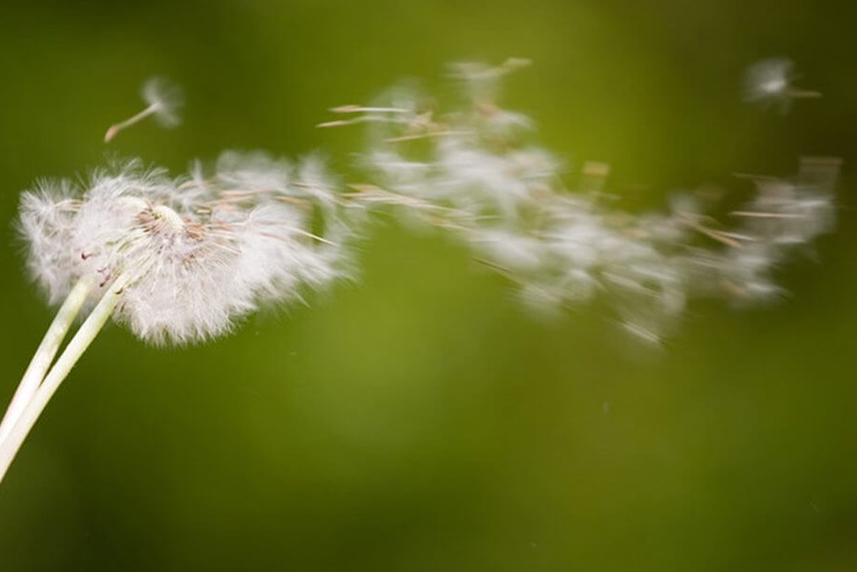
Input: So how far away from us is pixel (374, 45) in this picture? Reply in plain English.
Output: It's about 22.0 centimetres away.
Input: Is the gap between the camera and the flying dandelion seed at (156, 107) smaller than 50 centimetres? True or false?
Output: true
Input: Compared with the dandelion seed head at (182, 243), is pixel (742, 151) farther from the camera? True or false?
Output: true
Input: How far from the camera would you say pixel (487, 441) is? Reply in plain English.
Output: Depth: 21.8 centimetres.
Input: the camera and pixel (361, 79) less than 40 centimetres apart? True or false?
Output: true
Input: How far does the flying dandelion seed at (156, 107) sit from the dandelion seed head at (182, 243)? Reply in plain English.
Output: Around 5.5 centimetres.
